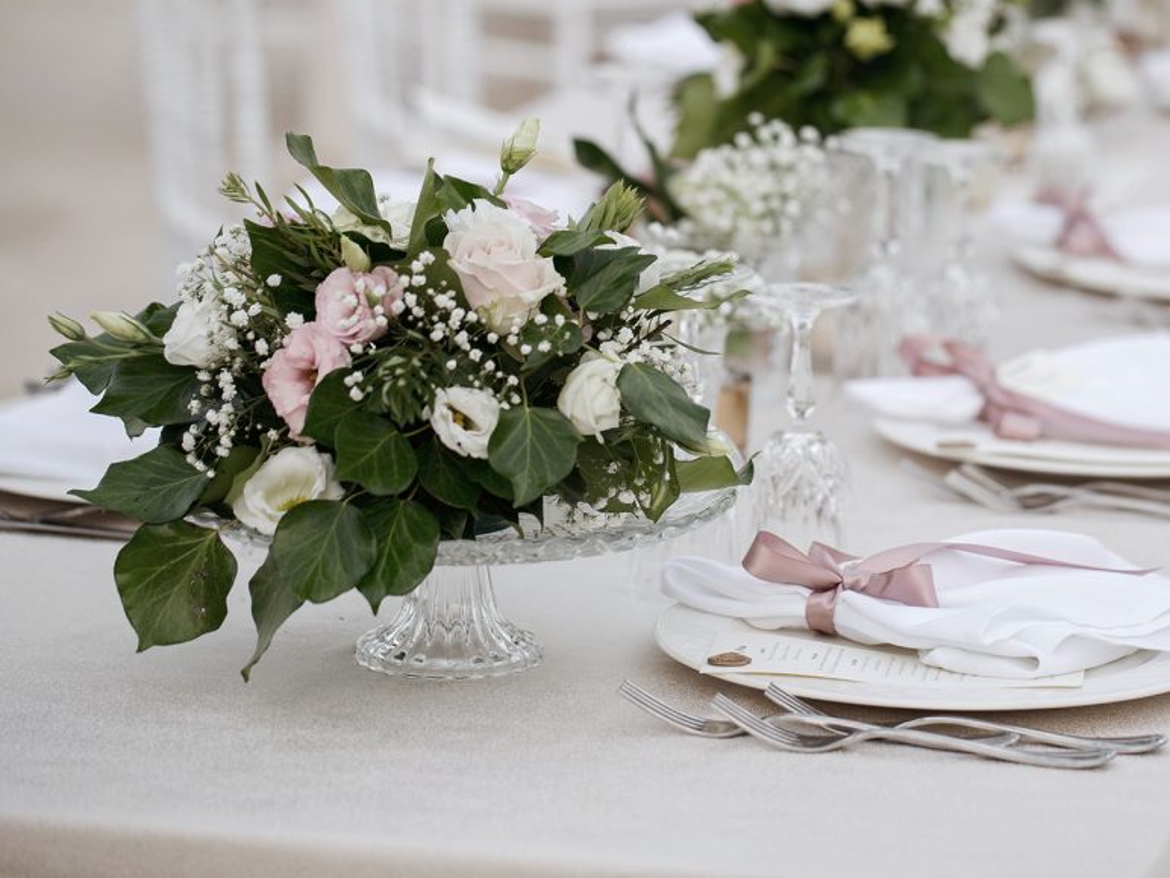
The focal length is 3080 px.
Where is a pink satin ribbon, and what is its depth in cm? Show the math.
Location: (875, 570)
Edges: (750, 573), (1151, 570)
Size in pixels = √((1151 − 750)² + (573 − 570)²) = 401 px
True size ≈ 19.7 cm
Depth = focal length × true size / size in pixels = 3080 × 19.7 / 401 = 151.3 cm
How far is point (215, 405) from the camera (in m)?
1.445
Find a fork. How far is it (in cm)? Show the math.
Location: (988, 728)
Edges: (766, 696), (1160, 746)
Size in pixels = √((1160 − 766)² + (746 − 696)²) = 397 px
True size ≈ 18.4 cm
Depth = focal length × true size / size in pixels = 3080 × 18.4 / 397 = 142.8 cm
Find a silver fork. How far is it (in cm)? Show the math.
Location: (893, 736)
Edges: (713, 704), (1113, 757)
Size in pixels = √((1113 − 713)² + (757 − 704)²) = 403 px
True size ≈ 18.6 cm
Depth = focal length × true size / size in pixels = 3080 × 18.6 / 403 = 142.2 cm
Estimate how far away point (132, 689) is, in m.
1.477
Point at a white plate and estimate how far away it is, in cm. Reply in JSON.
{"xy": [1099, 684], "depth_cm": 145.9}
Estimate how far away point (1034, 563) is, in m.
1.564
